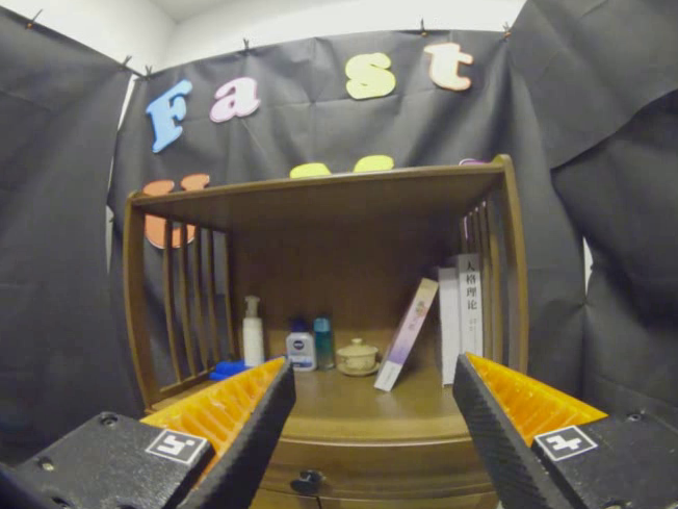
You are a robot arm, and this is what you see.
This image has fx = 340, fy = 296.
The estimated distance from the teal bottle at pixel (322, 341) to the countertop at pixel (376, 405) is 0.24 m.
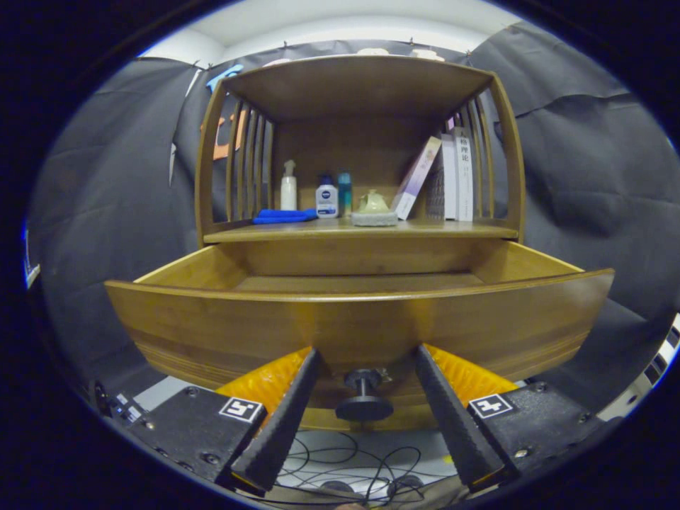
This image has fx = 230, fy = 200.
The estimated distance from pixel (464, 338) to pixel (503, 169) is 1.06 m.
